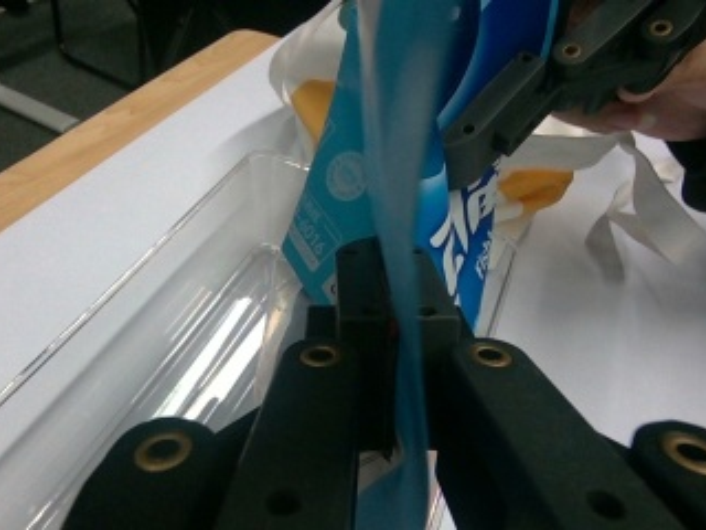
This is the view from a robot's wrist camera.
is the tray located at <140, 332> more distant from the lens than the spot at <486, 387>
Yes
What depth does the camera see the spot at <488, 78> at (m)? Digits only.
0.144
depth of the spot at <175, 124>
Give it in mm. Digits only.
427
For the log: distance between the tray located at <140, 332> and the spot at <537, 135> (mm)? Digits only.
255
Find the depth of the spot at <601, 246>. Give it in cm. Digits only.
37.3
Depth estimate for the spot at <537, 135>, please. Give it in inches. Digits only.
10.7
